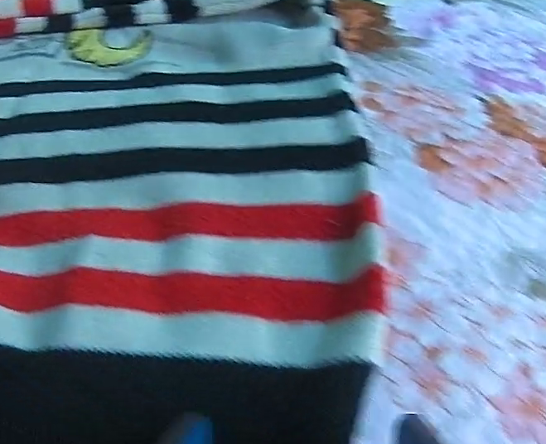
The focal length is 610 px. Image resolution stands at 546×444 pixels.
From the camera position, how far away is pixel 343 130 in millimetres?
281

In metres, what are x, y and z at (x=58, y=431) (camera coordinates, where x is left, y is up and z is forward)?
(0.065, -0.061, 0.171)

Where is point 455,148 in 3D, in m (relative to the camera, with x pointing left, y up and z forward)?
(-0.086, 0.036, 0.285)

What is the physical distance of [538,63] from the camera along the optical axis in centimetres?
36.1

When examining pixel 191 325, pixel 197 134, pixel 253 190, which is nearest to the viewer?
pixel 191 325

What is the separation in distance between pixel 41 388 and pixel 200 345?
0.053 metres

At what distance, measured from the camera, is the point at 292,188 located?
253mm

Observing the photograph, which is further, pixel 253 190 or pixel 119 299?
pixel 253 190

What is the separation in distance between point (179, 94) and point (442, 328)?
0.578 ft

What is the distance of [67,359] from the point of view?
0.188 m

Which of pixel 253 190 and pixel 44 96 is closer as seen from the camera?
pixel 253 190

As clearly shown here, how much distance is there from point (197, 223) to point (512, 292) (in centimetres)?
12.3

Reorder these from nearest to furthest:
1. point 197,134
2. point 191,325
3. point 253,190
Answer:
1. point 191,325
2. point 253,190
3. point 197,134

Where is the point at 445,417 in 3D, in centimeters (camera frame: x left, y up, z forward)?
(-5.4, -6.0, 18.1)

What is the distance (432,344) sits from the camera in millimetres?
202

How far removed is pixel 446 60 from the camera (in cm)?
35.4

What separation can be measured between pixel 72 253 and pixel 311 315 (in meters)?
0.092

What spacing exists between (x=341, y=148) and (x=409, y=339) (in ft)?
0.327

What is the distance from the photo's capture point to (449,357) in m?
0.199

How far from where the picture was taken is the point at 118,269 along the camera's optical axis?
21.8cm

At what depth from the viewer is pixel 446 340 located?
20.4 centimetres

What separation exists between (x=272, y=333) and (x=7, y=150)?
0.526 feet

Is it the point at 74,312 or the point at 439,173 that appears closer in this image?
the point at 74,312
